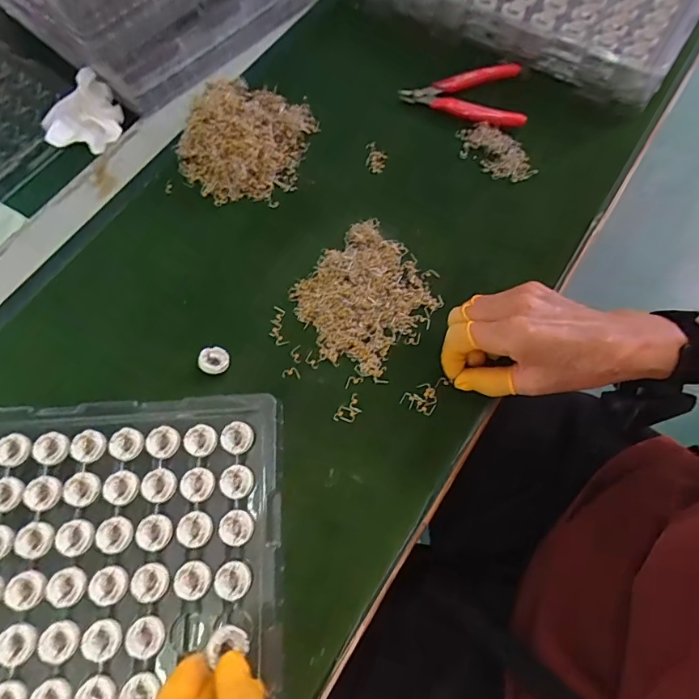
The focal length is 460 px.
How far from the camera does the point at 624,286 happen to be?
117.8cm

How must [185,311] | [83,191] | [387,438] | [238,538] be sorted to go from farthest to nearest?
[83,191] → [185,311] → [387,438] → [238,538]

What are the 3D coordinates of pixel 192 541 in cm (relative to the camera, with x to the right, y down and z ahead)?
(-10.8, 13.3, 32.0)

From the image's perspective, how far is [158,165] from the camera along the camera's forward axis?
45.1 cm

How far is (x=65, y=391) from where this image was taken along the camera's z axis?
38.3 centimetres

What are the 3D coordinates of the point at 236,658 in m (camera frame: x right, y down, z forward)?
(-0.060, 0.165, 0.247)

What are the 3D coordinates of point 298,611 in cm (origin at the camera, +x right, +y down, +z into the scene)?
(-3.5, 17.6, 31.1)

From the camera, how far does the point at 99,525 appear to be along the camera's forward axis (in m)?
0.324

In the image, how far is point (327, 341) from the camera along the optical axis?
37.7cm

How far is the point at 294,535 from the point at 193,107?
394 mm

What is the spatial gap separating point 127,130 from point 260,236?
0.684 ft

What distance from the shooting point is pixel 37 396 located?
38.1 centimetres

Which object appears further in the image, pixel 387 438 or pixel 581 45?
pixel 581 45

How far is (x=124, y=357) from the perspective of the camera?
386 millimetres

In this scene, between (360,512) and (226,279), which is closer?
(360,512)

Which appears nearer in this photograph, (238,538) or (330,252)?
(238,538)

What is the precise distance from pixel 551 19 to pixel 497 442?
429 millimetres

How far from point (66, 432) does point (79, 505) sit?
5.7 cm

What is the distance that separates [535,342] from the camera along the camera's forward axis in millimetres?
303

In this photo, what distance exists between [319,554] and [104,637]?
147 mm

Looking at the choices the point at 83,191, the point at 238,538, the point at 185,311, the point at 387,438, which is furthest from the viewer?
the point at 83,191

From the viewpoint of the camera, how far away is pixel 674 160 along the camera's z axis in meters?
1.058

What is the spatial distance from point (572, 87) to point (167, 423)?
0.494 metres
